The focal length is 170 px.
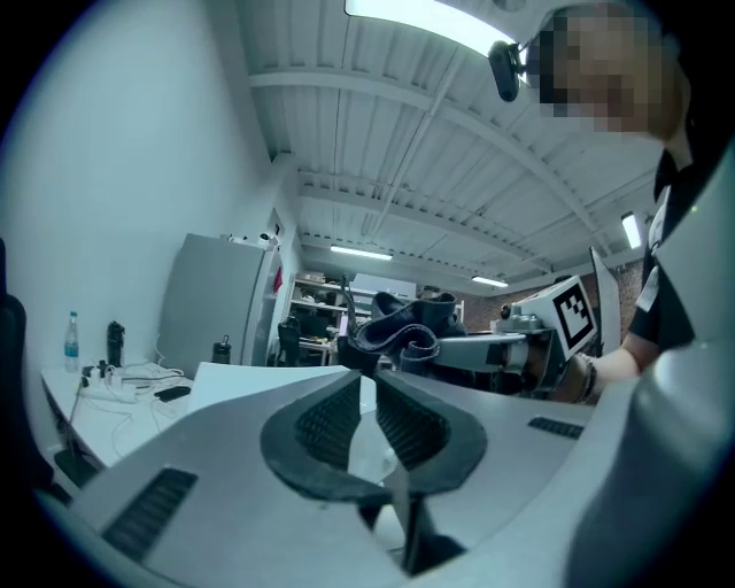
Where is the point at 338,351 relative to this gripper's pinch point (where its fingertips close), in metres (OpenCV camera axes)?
(-0.335, 0.677, 1.729)

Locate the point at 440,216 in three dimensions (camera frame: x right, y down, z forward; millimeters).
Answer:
(1135, -1094, 2484)

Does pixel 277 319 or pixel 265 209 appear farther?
pixel 277 319

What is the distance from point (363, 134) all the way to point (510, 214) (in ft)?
7.427

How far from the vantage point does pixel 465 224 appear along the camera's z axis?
8.299 ft

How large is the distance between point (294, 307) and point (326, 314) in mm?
747

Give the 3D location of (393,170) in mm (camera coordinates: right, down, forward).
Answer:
(303, -1374, 1819)

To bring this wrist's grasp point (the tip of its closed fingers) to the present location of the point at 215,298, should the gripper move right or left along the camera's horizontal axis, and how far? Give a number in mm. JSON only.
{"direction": "left", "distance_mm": 781}

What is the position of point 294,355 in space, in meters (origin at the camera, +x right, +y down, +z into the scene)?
(-1.006, 0.952, 2.188)

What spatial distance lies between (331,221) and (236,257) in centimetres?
253.0

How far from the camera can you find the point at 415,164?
1684 millimetres

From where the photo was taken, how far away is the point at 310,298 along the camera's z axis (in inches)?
135.25

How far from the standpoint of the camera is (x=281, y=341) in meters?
2.272

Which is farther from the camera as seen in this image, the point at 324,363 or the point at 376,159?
the point at 324,363

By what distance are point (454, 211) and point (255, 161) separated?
257.0 cm

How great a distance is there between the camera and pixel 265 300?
89.0 centimetres

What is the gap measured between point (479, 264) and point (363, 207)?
3299 mm

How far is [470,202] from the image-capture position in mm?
2047

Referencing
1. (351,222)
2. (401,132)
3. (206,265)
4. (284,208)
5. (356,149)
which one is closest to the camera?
(206,265)

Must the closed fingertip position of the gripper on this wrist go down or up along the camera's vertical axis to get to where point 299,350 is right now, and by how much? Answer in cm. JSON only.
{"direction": "down", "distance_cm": 84.1}

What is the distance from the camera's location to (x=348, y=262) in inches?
160.51

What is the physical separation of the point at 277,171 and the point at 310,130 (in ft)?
1.838

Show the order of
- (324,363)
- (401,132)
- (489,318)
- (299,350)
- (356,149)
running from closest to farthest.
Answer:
(401,132) → (356,149) → (299,350) → (324,363) → (489,318)

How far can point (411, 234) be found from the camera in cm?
318.0

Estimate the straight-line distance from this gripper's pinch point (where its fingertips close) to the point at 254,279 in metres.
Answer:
0.916

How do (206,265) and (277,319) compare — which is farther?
(277,319)

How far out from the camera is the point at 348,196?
2.264 metres
